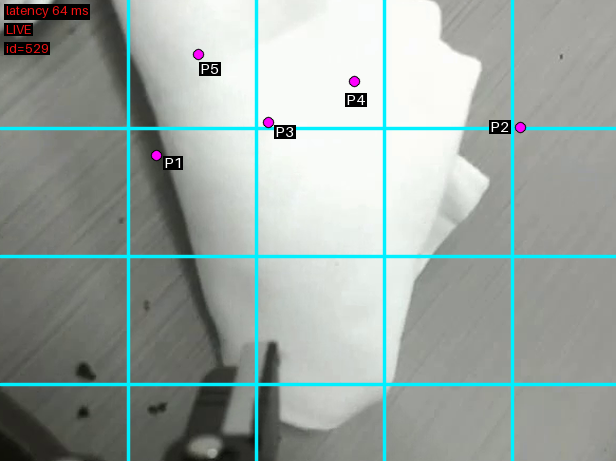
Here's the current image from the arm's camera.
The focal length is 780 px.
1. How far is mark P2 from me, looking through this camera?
14 in
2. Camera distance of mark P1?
10 in
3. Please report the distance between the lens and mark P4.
9 in
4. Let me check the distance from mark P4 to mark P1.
3 in
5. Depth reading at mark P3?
9 in
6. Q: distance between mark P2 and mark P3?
6 in
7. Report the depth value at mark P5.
8 in
